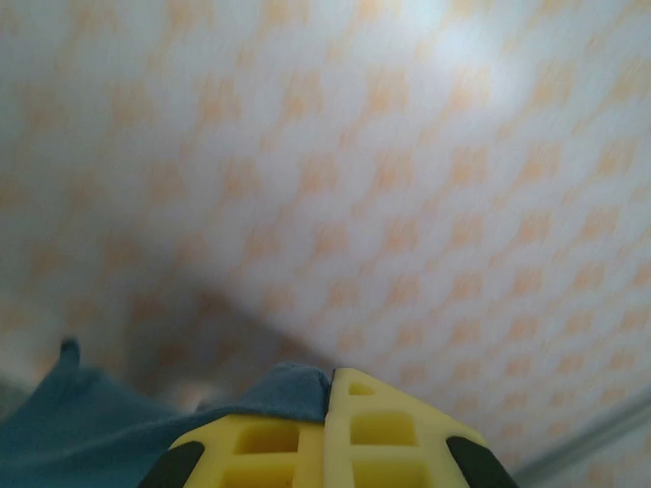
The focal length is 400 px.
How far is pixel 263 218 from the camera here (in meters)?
0.52

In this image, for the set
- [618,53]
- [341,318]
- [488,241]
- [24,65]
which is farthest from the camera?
[341,318]

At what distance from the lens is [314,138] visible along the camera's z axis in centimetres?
46.7

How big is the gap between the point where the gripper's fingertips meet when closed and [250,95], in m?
0.41

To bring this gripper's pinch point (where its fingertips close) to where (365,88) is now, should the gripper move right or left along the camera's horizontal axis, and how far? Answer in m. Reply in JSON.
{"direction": "right", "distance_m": 0.049}

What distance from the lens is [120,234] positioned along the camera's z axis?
0.51 meters

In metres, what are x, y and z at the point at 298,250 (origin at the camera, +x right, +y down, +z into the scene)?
(-0.030, 0.008, 0.544)

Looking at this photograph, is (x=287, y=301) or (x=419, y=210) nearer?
(x=419, y=210)

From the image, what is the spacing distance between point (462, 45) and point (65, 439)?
495 millimetres

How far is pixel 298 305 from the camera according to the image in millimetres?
592

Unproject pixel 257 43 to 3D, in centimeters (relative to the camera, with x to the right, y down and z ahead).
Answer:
(-6.5, -20.9, 41.1)

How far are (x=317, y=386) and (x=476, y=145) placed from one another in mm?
468

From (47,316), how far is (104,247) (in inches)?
6.10

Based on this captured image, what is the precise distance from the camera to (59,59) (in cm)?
40.7

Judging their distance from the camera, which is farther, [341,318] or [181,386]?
[181,386]

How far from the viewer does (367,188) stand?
0.50 m

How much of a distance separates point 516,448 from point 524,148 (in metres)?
0.66

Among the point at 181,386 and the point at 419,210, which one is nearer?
the point at 419,210

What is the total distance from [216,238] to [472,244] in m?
0.35

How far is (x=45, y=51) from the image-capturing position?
40.2 centimetres

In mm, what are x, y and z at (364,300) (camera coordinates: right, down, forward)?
(66, 82, 596)

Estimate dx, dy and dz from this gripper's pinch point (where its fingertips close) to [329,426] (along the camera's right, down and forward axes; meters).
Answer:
(0.000, -0.004, -0.026)

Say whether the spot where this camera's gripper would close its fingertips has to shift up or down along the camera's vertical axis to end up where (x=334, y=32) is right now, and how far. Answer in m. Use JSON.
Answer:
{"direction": "up", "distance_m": 0.255}

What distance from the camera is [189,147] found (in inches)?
18.22

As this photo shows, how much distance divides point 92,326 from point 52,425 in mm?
357

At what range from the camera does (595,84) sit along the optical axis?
1.497ft

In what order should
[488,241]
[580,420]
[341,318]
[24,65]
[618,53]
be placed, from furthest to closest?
1. [580,420]
2. [341,318]
3. [488,241]
4. [618,53]
5. [24,65]
